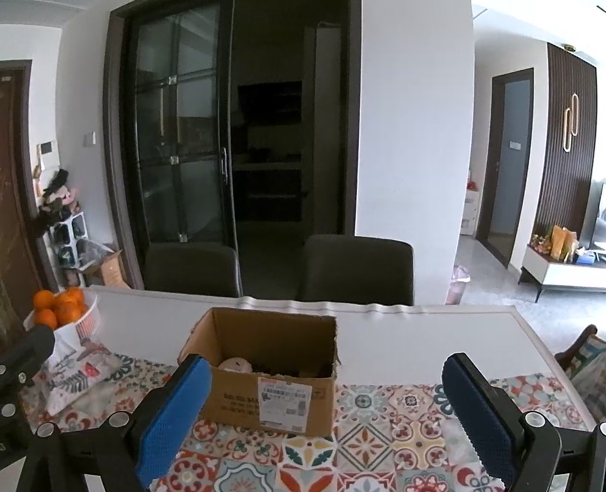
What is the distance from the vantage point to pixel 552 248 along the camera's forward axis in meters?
1.934

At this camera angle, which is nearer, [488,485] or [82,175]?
[488,485]

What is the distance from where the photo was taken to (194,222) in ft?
6.074

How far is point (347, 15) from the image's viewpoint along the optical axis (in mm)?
1225

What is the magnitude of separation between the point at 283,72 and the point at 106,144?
2.093 meters

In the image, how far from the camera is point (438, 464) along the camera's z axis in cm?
34.6

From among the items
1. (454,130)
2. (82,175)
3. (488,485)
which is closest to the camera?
(488,485)

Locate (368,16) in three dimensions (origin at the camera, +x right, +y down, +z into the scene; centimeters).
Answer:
(29.9, -117.5, 116.6)

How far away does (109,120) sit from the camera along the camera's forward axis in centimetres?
151.0

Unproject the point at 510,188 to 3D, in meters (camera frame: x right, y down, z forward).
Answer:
(2.580, -0.786, 3.078)

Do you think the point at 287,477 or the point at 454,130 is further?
the point at 454,130

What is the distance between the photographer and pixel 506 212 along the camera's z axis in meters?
3.171

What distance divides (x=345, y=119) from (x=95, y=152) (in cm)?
161.9

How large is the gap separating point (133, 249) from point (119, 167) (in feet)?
1.928

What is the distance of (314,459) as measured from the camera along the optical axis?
38.2cm

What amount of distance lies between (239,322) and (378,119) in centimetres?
124.7

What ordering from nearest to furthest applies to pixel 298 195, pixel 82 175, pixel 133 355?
pixel 133 355
pixel 82 175
pixel 298 195

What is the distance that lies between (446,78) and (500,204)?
2.653 meters

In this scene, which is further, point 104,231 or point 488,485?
point 104,231

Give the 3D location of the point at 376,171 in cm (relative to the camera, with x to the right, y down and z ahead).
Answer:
(36.8, -38.7, 147.4)

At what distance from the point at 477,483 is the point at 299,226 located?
11.202 feet

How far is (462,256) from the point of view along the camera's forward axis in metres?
2.918

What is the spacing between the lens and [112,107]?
4.923 ft
